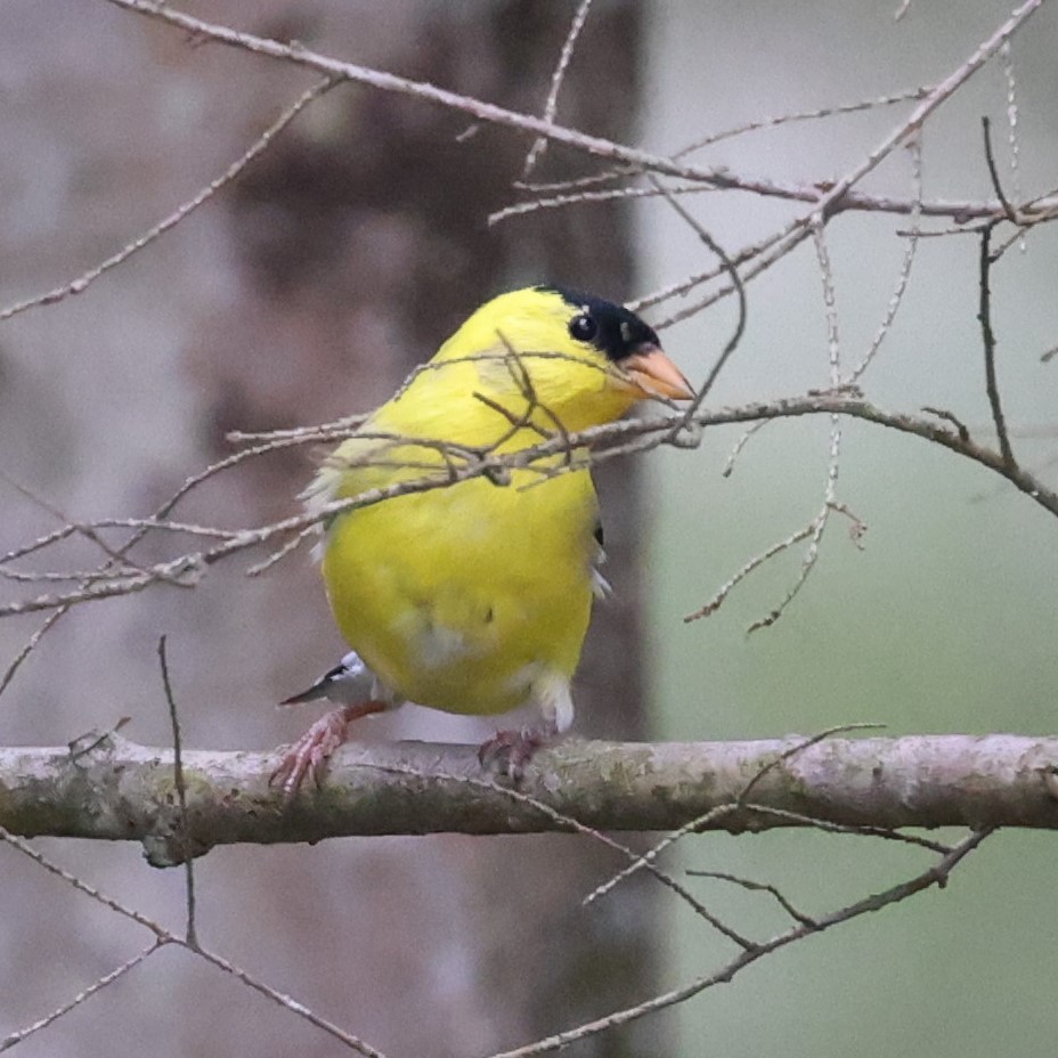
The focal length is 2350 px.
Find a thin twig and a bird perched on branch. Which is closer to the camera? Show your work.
Thin twig: pixel (181, 797), depth: about 35.7 cm
Bird perched on branch: pixel (478, 522), depth: about 41.2 cm
Comparison: 35.7 < 41.2
Closer to the camera: thin twig
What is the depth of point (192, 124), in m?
0.487
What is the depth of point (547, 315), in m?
0.444
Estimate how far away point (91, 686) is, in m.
0.488
